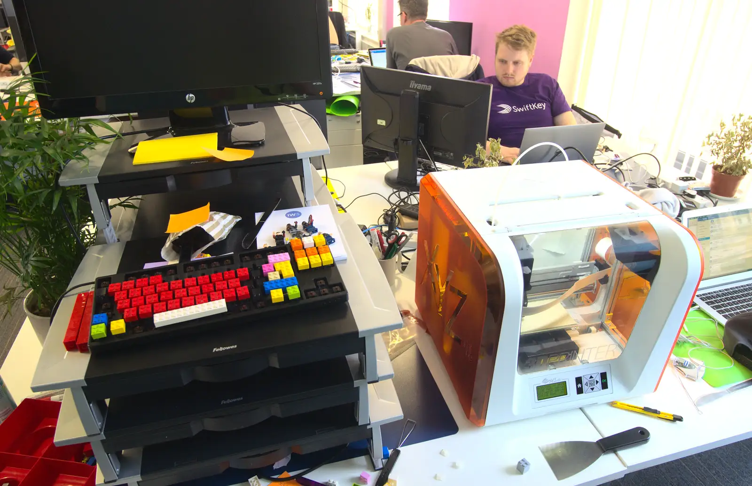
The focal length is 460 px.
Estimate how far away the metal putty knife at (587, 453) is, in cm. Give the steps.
Opposite edges: (543, 457), (650, 436)
Actual size parallel to the image plane: about 20.9 cm
Size in pixels = sqrt((650 - 543)^2 + (457 - 436)^2) = 109 px
Distance = focal length * actual size / size in pixels = 460 * 20.9 / 109 = 88.2 cm
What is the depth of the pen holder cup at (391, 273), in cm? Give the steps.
Opposite edges: (394, 255), (394, 288)
Actual size parallel to the image plane: about 9.0 cm
Size in pixels = 288 - 255 = 33 px
Distance = focal length * actual size / size in pixels = 460 * 9.0 / 33 = 125.5 cm
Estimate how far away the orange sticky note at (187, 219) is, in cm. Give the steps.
Opposite edges: (167, 225), (209, 212)
Actual size parallel to the image plane: about 9.2 cm
Size in pixels = sqrt((209 - 167)^2 + (225 - 212)^2) = 44 px
Distance = focal length * actual size / size in pixels = 460 * 9.2 / 44 = 96.2 cm
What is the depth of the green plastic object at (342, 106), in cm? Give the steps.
Opposite edges: (326, 107), (359, 107)
Actual size parallel to the image plane: about 22.0 cm
Size in pixels = 359 - 326 = 33 px
Distance = focal length * actual size / size in pixels = 460 * 22.0 / 33 = 306.7 cm
